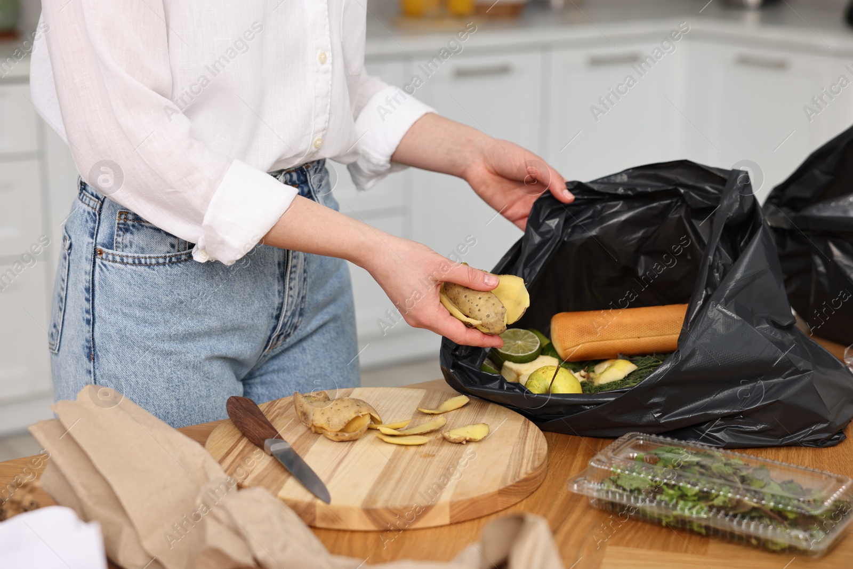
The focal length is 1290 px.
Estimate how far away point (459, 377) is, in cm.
165.8
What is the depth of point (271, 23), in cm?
169.6
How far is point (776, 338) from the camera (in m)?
1.613
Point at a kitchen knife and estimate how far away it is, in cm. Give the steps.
Location: (273, 443)
Opposite edges: (228, 398), (330, 501)
Size in the image = sqrt((330 - 228)^2 + (501 - 398)^2) = 145 px
True size ≈ 17.3 cm
Depth = focal length * true size / size in the image = 1290 * 17.3 / 145 = 153.9 cm
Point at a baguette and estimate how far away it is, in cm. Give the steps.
Location: (618, 332)
Opposite edges: (551, 338), (682, 323)
Size in the image = sqrt((682 - 551)^2 + (338 - 323)^2) = 132 px
True size ≈ 18.3 cm
Depth = focal length * true size / size in the image = 1290 * 18.3 / 132 = 178.8 cm
